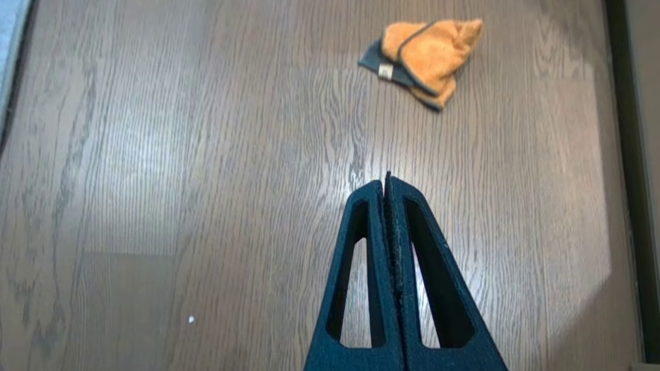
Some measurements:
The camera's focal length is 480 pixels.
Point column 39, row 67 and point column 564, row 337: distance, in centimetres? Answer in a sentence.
Going straight from point column 39, row 67 to point column 564, row 337 covers 85.7 centimetres.
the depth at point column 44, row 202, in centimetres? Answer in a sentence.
Relative to the camera, point column 44, row 202 sits at a depth of 68.4 centimetres.
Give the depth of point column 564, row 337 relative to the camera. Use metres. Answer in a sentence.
The camera sees point column 564, row 337 at a depth of 0.620 metres.
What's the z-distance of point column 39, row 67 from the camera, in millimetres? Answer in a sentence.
From the lens, point column 39, row 67 is about 749 millimetres away.
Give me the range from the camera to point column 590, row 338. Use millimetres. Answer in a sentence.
The depth of point column 590, row 338 is 619 millimetres.
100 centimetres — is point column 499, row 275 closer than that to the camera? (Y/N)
Y.
